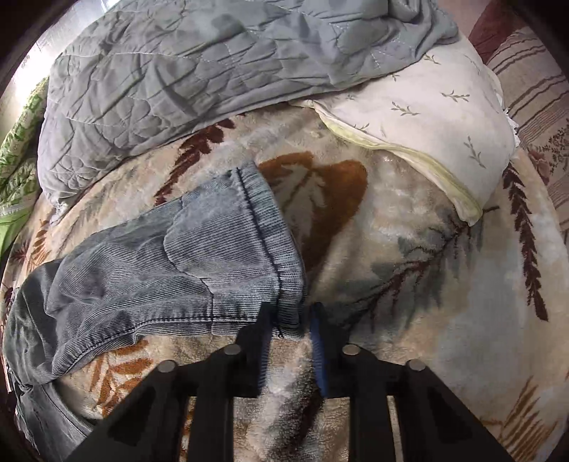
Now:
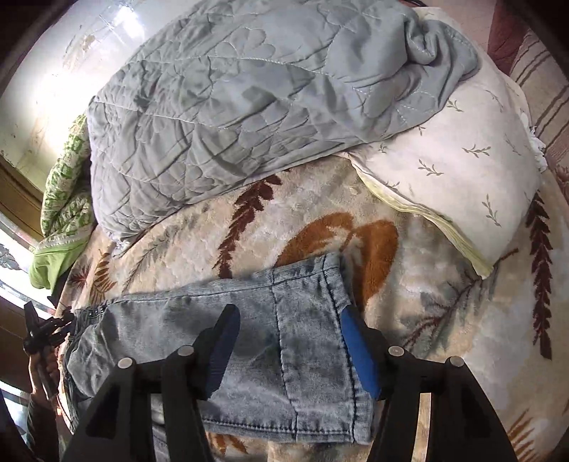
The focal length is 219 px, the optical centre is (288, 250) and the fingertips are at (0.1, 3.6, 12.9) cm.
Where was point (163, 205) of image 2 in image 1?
[104, 153]
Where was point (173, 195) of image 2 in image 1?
[116, 139]
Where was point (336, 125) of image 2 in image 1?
[305, 61]
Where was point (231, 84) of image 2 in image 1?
[202, 15]
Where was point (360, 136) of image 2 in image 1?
[330, 74]
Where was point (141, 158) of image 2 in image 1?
[90, 96]
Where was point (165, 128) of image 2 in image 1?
[122, 63]
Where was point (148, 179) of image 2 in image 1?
[92, 120]
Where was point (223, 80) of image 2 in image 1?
[195, 13]
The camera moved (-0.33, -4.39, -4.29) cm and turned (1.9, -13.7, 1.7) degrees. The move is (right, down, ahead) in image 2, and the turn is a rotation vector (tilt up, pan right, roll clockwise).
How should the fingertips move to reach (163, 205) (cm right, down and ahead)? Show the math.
Match in image 1: (104, 153)
Lens distortion: too large to triangulate
Estimated depth: about 27.5 cm
Right of the camera: about -18.1 cm
Down from the camera: about -6.5 cm
Offset = (right, down, depth) - fingertips = (-18.1, -6.5, 27.5) - (0.1, 3.6, 12.9) = (-18.2, -10.1, 14.6) cm
Would the fingertips close on that exact spot? no
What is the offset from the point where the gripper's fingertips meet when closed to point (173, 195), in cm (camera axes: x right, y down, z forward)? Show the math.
Match in image 1: (116, 139)
Lens distortion: too large to triangulate
Estimated depth: about 26.2 cm
Right of the camera: about -15.6 cm
Down from the camera: about -7.5 cm
Offset = (right, down, depth) - fingertips = (-15.6, -7.5, 26.2) - (0.1, 3.6, 12.9) = (-15.7, -11.1, 13.3) cm
Would the fingertips close on that exact spot? no
